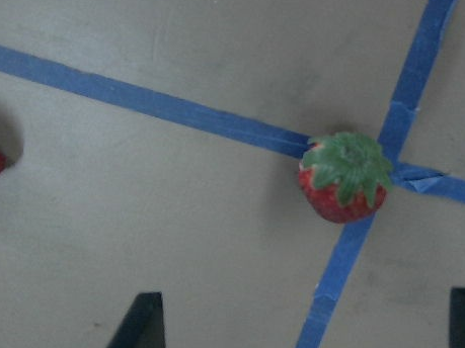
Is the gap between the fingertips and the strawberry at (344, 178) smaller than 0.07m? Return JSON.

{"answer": true}

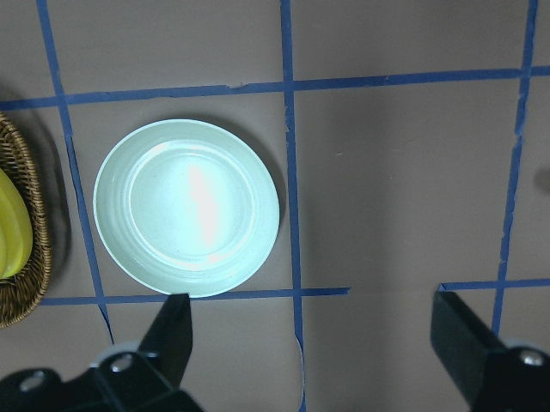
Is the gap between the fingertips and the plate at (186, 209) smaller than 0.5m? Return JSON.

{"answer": true}

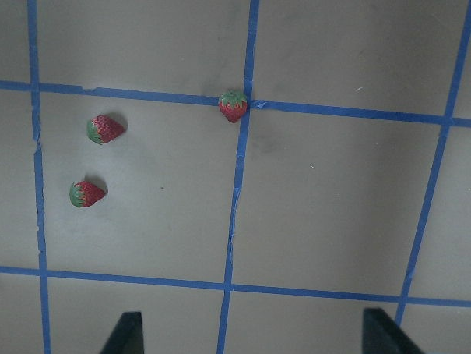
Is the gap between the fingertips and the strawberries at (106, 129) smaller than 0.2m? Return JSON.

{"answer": false}

